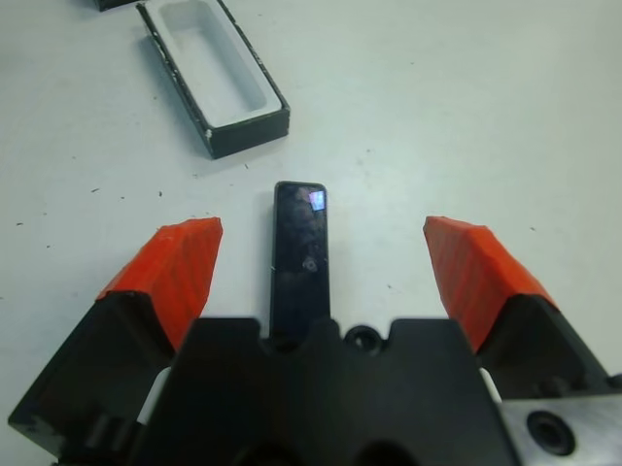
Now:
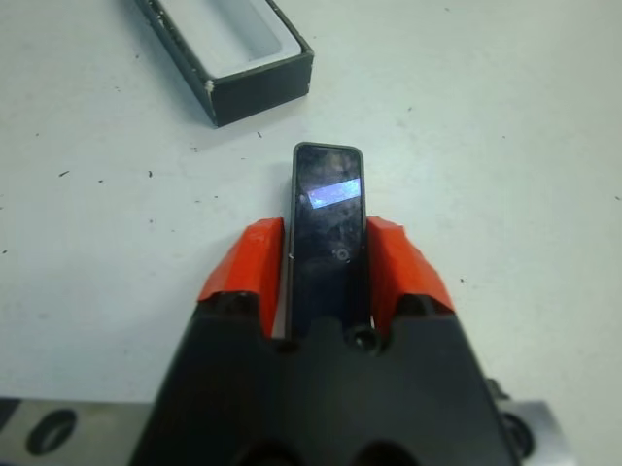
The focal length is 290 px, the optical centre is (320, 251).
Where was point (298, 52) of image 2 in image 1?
[279, 108]
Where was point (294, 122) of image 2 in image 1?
[275, 158]
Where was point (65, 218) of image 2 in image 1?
[95, 224]
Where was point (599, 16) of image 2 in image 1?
[549, 68]
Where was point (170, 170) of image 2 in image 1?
[176, 191]
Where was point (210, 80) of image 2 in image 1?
[209, 129]
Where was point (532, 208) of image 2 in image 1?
hidden
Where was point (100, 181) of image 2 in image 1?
[122, 197]
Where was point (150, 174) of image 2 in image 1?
[160, 194]
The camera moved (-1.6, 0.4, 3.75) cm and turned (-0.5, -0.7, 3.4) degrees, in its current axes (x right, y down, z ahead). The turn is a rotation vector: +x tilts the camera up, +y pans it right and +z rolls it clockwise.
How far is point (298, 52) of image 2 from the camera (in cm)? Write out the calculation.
In image 1: (279, 108)
Lens distortion: small
Without the rotation = (279, 108) rotated by (0.5, 0.7, -3.4) degrees = (274, 108)
Parallax in y = 108 - 52 = 56 px
Pixels from centre = 108 - 251 = -143 px
Depth = (focal length * move down - pixels from centre * move ahead) / parallax = (290 * 0.4 - (-143) * 3.75) / 56 = (116 - (-536.25)) / 56 = 652.25 / 56 = 11.6 cm
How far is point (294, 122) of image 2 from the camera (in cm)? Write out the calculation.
In image 1: (275, 158)
Lens distortion: small
Without the rotation = (275, 158) rotated by (0.5, 0.7, -3.4) degrees = (273, 158)
Parallax in y = 158 - 122 = 36 px
Pixels from centre = 158 - 251 = -93 px
Depth = (focal length * move down - pixels from centre * move ahead) / parallax = (290 * 0.4 - (-93) * 3.75) / 36 = (116 - (-348.75)) / 36 = 464.75 / 36 = 12.9 cm
